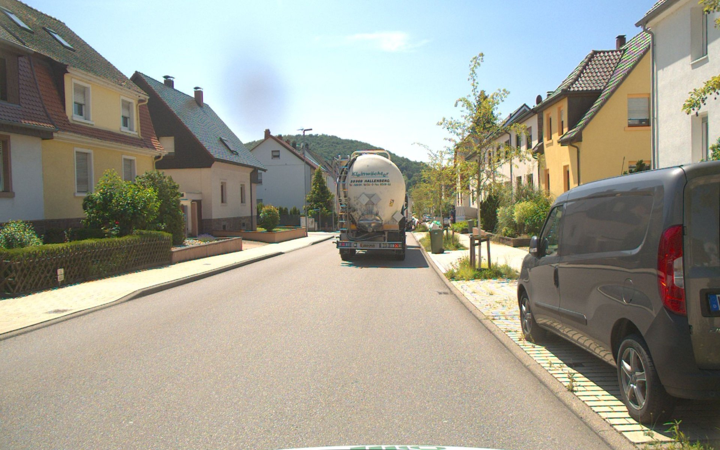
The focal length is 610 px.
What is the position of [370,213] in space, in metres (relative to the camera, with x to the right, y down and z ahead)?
(0.17, -0.24, 20.83)

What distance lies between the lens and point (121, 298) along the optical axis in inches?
467

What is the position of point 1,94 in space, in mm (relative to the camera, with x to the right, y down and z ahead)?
(-11092, -3684, 18417)

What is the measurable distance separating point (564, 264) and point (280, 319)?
4906 millimetres

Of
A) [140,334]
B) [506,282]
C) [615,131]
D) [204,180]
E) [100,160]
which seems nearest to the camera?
[140,334]

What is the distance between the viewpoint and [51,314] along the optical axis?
10.1 meters

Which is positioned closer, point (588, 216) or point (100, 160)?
point (588, 216)

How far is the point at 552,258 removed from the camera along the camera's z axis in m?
6.76

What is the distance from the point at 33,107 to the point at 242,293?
1151 centimetres

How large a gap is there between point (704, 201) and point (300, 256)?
22.7m

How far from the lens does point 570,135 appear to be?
27.4 m

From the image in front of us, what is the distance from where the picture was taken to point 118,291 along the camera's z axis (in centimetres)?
1249

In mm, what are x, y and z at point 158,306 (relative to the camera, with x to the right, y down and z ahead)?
(-3797, 1495, 11089)

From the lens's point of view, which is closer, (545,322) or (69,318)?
(545,322)

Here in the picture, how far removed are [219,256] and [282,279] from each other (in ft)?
29.1

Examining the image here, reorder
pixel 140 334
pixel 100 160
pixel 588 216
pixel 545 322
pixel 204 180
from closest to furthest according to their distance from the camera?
1. pixel 588 216
2. pixel 545 322
3. pixel 140 334
4. pixel 100 160
5. pixel 204 180

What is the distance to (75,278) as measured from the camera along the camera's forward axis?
14188 millimetres

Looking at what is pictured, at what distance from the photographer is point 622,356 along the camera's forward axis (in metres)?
4.88

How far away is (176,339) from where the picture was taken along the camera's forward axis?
8.03 metres

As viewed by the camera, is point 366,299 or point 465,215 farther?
point 465,215

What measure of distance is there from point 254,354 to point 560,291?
3.45 metres

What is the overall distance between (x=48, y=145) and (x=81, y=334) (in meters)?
14.3

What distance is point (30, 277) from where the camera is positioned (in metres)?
12.4
